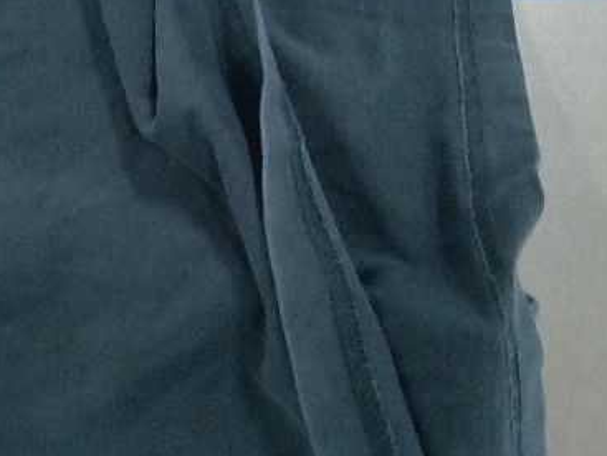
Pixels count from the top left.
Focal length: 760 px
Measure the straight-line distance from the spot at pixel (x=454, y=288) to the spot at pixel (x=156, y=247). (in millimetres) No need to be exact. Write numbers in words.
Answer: ninety-four millimetres
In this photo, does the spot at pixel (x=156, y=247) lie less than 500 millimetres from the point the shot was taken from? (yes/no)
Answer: yes
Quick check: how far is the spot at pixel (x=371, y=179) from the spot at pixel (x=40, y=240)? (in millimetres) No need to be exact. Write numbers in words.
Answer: one hundred eight millimetres
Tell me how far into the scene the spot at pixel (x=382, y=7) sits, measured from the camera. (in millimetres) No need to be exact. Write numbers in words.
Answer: two hundred seventy-three millimetres
